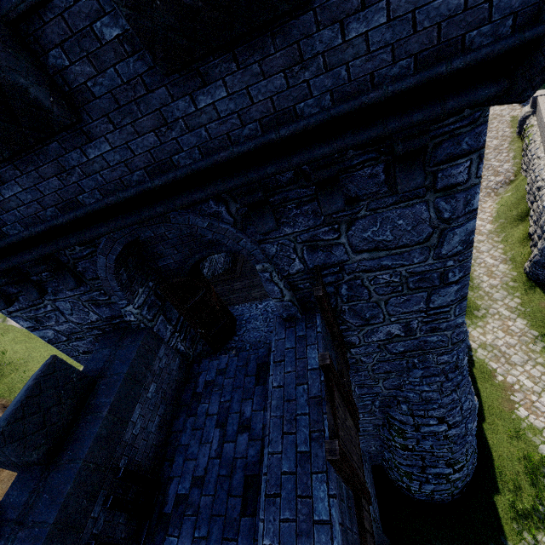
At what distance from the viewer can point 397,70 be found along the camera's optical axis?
8.13 ft

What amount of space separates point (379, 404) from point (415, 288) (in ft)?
16.1

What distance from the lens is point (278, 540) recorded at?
313cm

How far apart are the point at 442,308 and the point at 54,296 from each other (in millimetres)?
7795

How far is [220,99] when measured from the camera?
2709 millimetres

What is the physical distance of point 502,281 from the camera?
16.0 meters

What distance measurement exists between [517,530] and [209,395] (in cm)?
1217

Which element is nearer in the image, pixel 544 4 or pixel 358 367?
pixel 544 4

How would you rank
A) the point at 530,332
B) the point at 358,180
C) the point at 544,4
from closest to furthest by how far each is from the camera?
the point at 544,4 < the point at 358,180 < the point at 530,332

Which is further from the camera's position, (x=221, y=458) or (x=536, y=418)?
(x=536, y=418)

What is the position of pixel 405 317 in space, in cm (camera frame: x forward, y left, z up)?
(543, -266, -89)

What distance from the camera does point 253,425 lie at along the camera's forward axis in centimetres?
524

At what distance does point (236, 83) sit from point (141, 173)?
1.52 metres

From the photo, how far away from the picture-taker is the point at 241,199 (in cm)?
356

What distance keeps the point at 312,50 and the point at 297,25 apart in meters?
0.22

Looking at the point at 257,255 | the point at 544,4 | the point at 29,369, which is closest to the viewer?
the point at 544,4

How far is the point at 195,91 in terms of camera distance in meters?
2.68

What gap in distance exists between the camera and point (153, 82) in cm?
265

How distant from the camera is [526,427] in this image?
11273 mm

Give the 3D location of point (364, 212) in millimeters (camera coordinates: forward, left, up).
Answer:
(3961, -1343, 873)

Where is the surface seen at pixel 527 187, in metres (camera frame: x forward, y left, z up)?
(17.92, -16.77, 5.57)

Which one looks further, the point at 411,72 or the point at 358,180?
the point at 358,180

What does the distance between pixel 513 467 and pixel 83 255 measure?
16.0 metres
